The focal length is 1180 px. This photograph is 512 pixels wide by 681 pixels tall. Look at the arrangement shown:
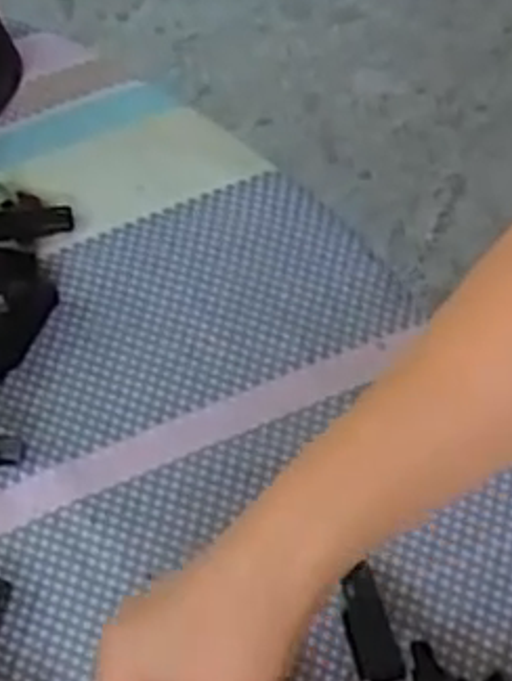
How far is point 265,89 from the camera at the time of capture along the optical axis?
1.69 m

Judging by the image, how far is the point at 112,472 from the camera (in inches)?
20.26

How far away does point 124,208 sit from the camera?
1.918 ft

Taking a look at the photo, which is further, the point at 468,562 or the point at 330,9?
the point at 330,9

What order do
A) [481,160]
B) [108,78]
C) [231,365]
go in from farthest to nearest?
[481,160], [108,78], [231,365]

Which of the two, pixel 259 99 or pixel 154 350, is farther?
pixel 259 99

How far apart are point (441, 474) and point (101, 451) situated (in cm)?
17.3

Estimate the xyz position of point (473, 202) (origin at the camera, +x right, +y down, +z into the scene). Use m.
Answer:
(0.282, -0.181, 1.559)

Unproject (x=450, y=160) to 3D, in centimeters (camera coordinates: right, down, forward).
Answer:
(26.2, -24.5, 161.3)

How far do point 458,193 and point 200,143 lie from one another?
3.337ft

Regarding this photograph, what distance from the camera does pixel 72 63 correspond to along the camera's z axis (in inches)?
25.04

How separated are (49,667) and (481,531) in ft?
0.61

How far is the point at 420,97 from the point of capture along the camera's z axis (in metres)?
1.68

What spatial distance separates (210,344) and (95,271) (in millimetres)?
71

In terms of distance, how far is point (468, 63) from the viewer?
169.4 centimetres

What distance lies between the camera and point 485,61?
169.9cm

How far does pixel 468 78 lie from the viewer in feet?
5.52

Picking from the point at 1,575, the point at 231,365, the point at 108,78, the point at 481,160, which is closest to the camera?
the point at 1,575

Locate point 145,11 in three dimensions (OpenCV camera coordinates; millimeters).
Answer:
(-169, -505, 1788)

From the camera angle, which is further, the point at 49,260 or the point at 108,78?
the point at 108,78

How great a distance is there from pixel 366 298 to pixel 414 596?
143mm

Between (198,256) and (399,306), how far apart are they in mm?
100

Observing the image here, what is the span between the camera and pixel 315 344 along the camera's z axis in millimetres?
548
